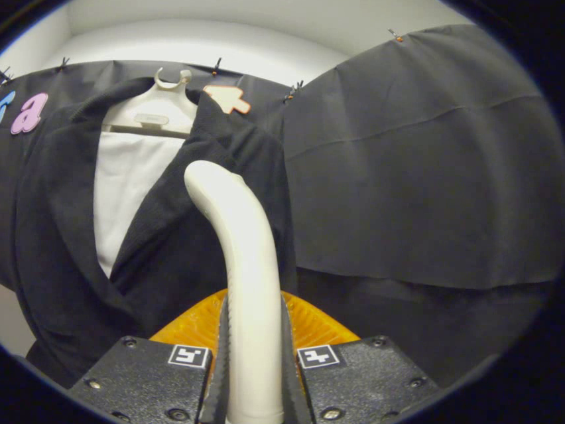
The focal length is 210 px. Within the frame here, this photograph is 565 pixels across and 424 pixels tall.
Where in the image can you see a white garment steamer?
[243, 282]

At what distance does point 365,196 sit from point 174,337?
1.522 ft

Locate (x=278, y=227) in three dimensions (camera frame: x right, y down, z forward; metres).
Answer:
(-0.006, 0.025, 0.301)

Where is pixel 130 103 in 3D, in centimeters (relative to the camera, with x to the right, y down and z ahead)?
(-21.1, -17.8, 20.6)

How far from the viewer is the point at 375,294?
1.318 ft

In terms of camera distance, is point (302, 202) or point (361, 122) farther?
point (302, 202)

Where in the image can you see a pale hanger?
[160,107]

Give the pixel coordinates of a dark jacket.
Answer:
(55, 243)

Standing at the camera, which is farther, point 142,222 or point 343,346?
point 142,222

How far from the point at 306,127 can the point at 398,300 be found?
0.64m

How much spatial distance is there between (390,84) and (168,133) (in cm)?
50.9

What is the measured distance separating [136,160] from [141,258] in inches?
5.19

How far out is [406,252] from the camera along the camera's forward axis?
357 mm

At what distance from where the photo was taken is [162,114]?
0.23 m

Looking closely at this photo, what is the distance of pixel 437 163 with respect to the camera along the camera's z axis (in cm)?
31.1

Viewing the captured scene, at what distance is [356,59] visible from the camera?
465mm

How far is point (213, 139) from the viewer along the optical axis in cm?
24.2

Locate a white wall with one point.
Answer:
(199,37)

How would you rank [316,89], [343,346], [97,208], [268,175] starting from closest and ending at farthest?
[343,346] → [97,208] → [268,175] → [316,89]

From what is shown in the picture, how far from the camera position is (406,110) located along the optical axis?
35.7cm

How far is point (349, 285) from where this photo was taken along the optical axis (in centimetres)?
46.4

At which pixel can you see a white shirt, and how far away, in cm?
(127, 183), 19.6 cm
